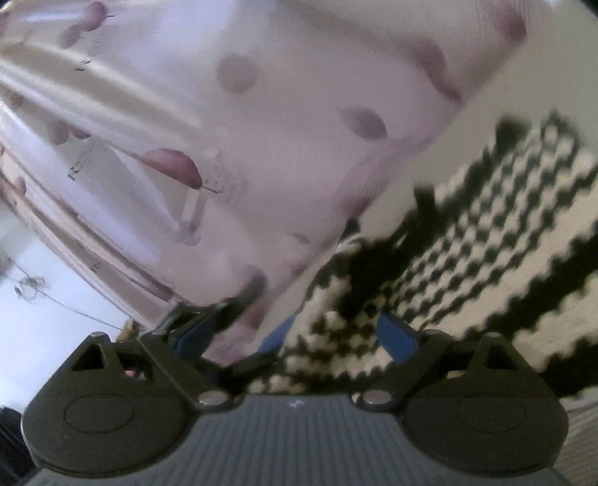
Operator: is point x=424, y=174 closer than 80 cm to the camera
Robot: Yes
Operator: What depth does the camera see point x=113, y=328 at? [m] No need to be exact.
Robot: ~1.38 m
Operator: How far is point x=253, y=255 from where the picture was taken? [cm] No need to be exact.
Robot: ~72 cm
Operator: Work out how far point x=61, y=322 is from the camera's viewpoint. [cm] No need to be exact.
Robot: ~124 cm
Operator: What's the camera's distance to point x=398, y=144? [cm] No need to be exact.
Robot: ~41 cm
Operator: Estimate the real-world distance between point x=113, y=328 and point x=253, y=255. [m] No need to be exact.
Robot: ~1.27 m
